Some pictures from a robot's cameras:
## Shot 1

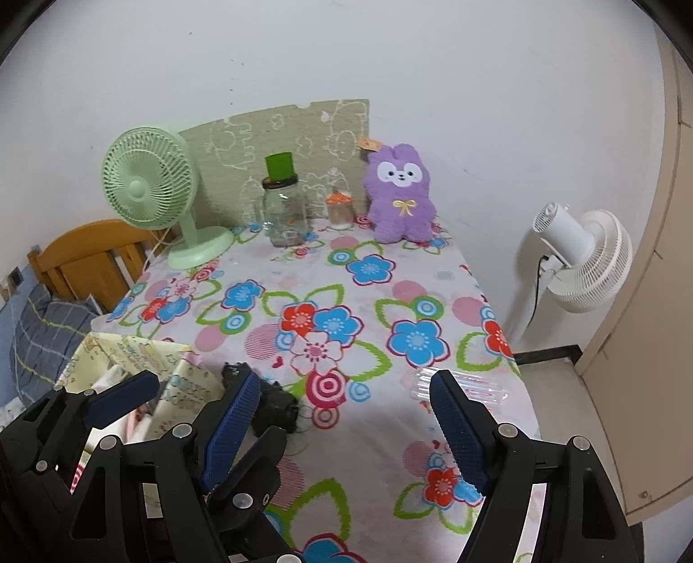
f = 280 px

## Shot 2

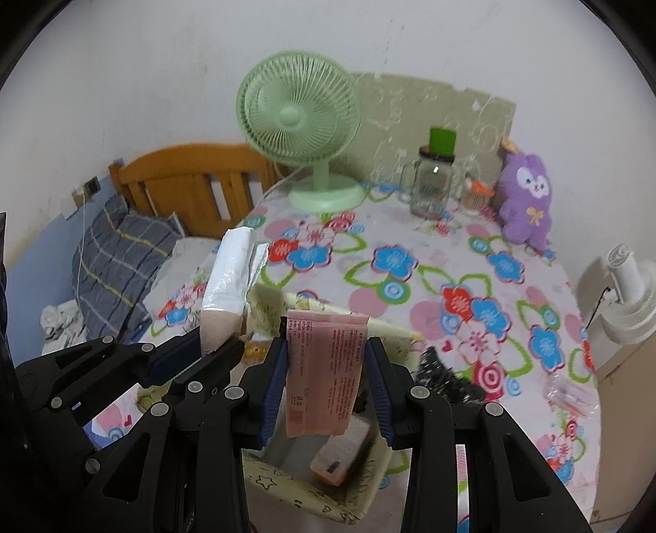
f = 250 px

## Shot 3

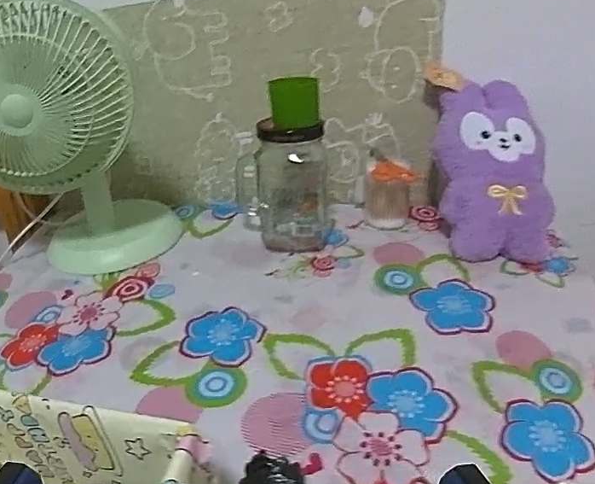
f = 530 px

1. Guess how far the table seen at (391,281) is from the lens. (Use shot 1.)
44.5 cm
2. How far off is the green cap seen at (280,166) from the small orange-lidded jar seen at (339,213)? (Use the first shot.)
16.8 cm
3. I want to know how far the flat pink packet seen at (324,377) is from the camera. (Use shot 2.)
12.5 cm
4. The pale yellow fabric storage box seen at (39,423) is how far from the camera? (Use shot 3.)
25.4 cm
